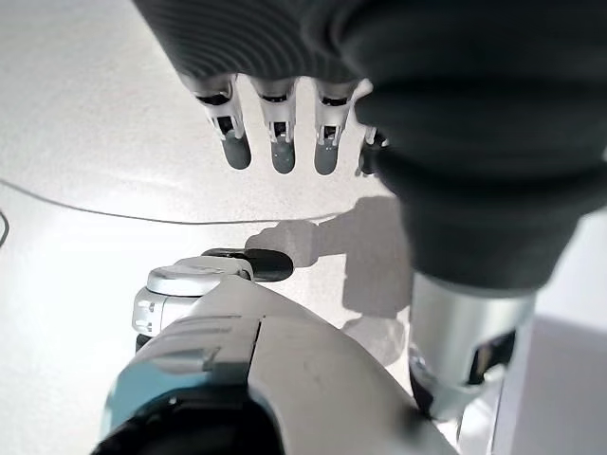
Query: what depth is the point at (76, 311) at
(Unit: inches)
Result: I'd say 23.8 inches.
Query: How much distance separates the camera from the point at (42, 27) (inches)?
Result: About 23.0 inches.
Query: At what distance from the camera does the point at (48, 415) appear (inches)?
Result: Close to 23.3 inches.
